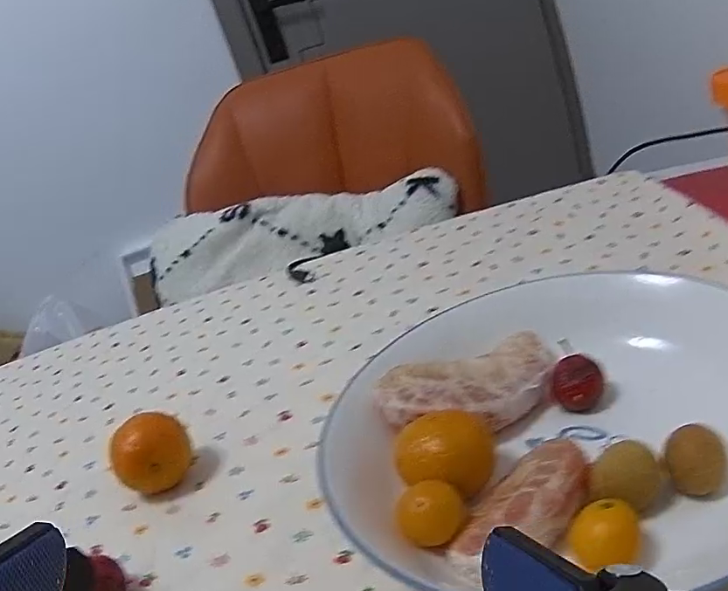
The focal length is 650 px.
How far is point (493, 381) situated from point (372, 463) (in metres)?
0.069

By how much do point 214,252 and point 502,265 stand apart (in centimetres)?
56.7

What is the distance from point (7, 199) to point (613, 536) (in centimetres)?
190.3

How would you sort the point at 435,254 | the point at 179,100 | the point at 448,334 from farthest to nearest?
the point at 179,100, the point at 435,254, the point at 448,334

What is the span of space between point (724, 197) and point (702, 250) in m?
0.121

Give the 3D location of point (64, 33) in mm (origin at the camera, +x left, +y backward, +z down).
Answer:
(784, -1555, -744)

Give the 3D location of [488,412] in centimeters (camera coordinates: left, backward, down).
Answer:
(-5.3, -26.8, 4.8)

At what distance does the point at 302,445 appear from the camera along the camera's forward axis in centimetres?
32.3

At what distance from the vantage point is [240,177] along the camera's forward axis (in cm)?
101.8

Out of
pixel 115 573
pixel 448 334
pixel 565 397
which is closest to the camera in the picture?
pixel 115 573

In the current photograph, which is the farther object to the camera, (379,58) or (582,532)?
(379,58)

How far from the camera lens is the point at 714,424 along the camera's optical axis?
24.0cm

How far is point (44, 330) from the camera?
158.5 centimetres

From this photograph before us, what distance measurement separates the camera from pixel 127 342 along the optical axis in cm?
53.5

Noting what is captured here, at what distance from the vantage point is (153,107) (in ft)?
5.466

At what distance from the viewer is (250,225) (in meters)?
0.922

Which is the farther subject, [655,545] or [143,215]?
[143,215]

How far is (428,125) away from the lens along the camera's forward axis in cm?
90.3

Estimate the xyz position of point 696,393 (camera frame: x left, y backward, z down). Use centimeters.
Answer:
(-14.6, -25.8, 3.8)

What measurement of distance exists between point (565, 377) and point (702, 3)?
3.612 feet

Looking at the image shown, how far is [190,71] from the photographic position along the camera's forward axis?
1647 mm

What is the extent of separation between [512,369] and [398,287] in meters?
0.193

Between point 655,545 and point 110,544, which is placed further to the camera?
point 110,544
